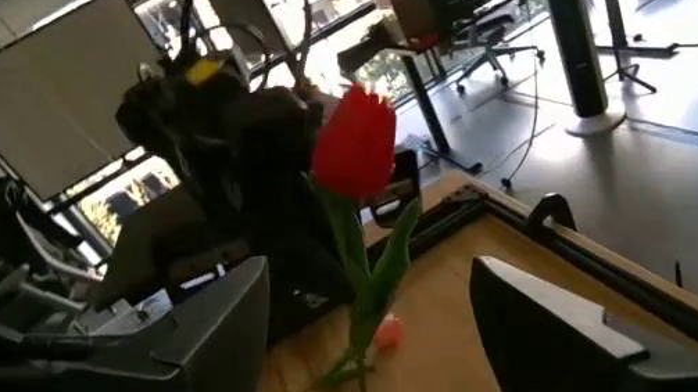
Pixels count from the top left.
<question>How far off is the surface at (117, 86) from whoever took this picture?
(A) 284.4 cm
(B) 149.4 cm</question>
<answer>A</answer>
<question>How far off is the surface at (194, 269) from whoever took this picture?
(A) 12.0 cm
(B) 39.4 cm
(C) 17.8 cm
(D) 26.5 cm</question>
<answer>D</answer>
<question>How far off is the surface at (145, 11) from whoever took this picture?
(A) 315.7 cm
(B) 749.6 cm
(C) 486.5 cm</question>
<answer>A</answer>
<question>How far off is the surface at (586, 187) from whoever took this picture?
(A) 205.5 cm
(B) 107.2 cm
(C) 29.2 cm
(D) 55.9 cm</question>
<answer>A</answer>
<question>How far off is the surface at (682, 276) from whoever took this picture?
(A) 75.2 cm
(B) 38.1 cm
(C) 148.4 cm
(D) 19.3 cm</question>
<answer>C</answer>
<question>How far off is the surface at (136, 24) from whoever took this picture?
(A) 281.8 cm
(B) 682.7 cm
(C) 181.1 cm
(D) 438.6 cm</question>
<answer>A</answer>
